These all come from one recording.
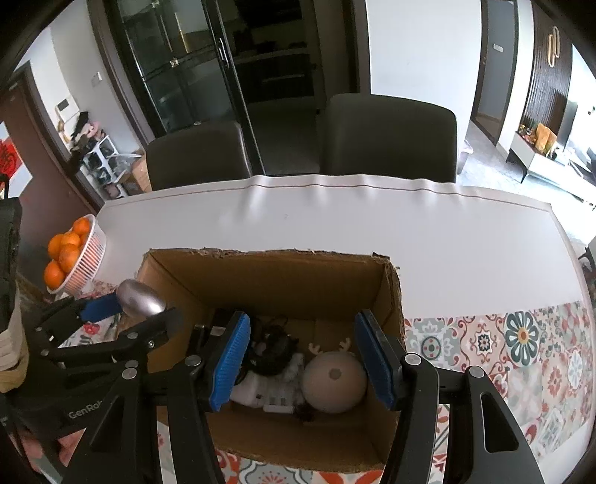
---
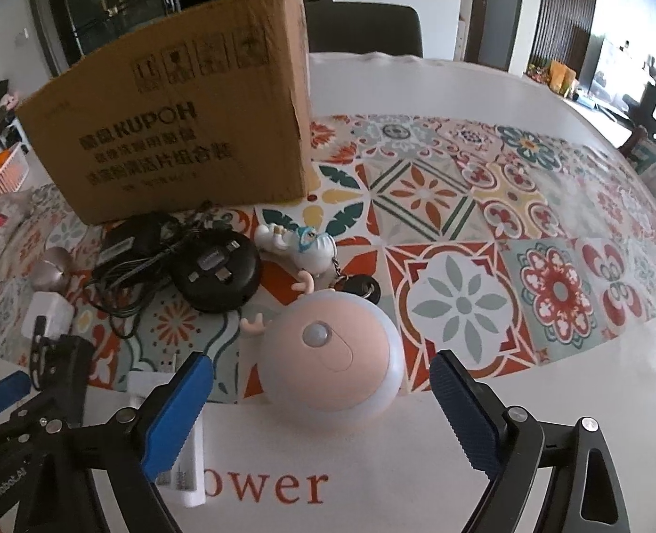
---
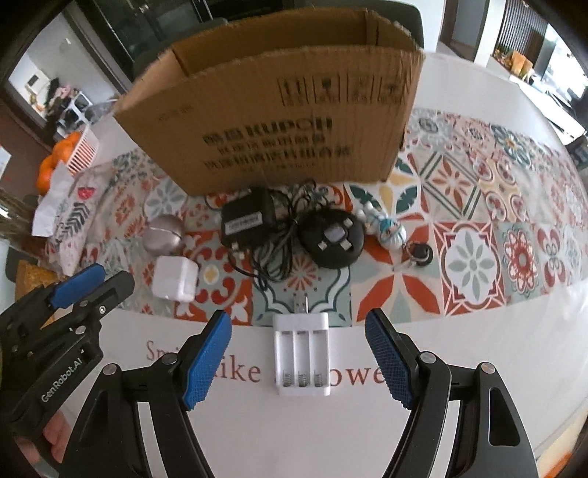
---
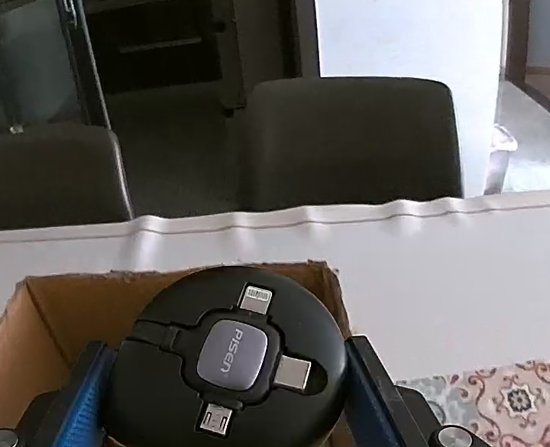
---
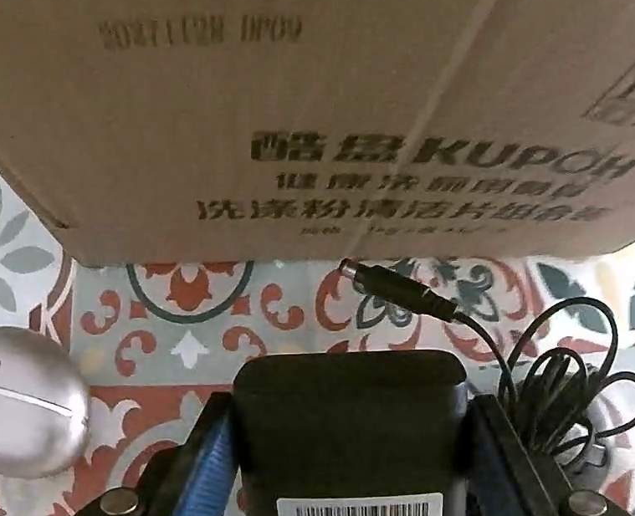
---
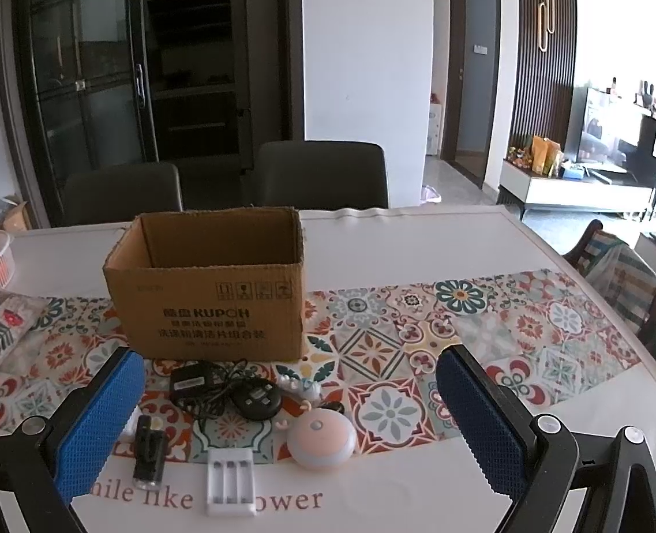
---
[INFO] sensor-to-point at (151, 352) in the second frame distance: 15.3 centimetres
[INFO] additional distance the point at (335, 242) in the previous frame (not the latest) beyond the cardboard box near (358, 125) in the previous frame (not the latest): 6.9 centimetres
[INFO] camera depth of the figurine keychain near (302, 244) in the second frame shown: 16.3 centimetres
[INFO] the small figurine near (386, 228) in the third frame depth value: 18.4 centimetres
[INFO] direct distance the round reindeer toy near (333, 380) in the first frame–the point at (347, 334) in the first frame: 6.6 centimetres
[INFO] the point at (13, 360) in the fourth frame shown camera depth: 28.9 centimetres
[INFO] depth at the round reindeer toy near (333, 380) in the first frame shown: 20.8 centimetres
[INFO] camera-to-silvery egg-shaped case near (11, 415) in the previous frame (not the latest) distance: 14.0 centimetres
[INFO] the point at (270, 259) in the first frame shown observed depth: 17.6 centimetres
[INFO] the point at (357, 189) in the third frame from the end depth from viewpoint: 78.9 centimetres
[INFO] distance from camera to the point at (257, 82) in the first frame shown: 235.6 centimetres
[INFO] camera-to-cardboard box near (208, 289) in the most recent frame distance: 36.4 centimetres
